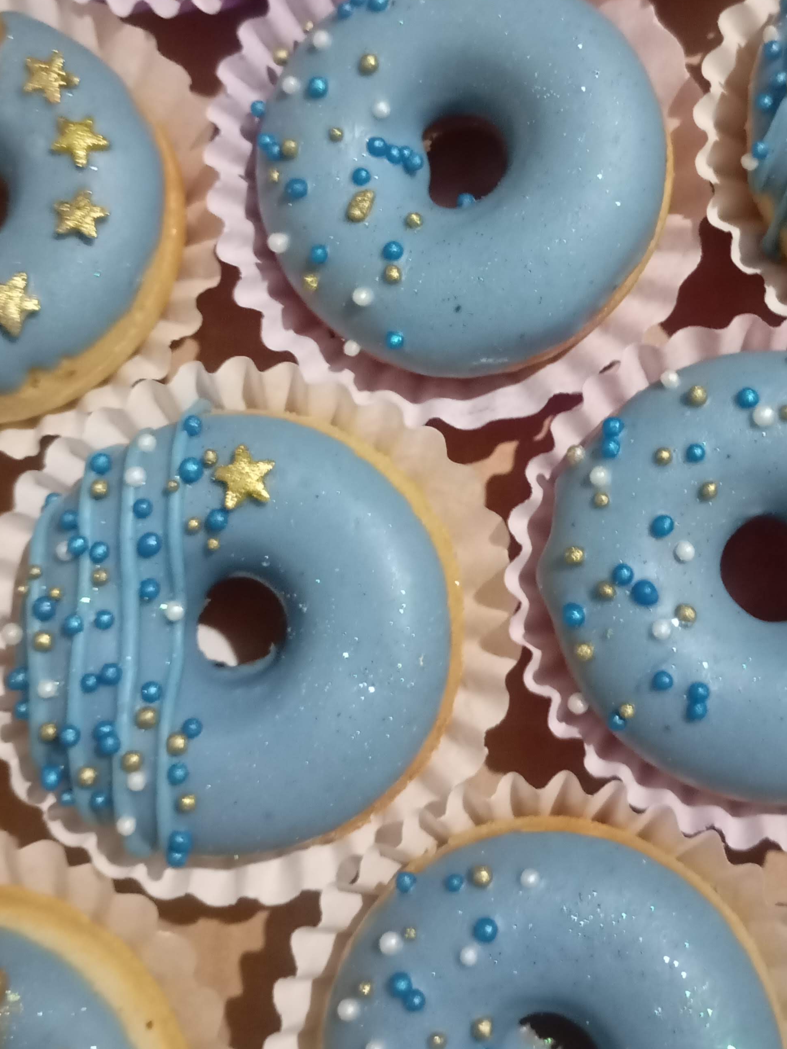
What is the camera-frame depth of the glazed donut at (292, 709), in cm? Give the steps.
Edge pixels: (229, 413), (229, 857)
True size parallel to the image plane ≈ 7.1 cm
Apparent size = 857 - 413 = 444 px
Focal length ≈ 1340 px
Distance = focal length * true size / apparent size = 1340 * 7.1 / 444 = 21.4 cm
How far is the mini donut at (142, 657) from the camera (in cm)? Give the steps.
Edge pixels: (236, 412), (233, 858)
True size parallel to the image plane ≈ 7.1 cm
Apparent size = sqrt((236 - 233)^2 + (858 - 412)^2) = 446 px
Distance = focal length * true size / apparent size = 1340 * 7.1 / 446 = 21.3 cm
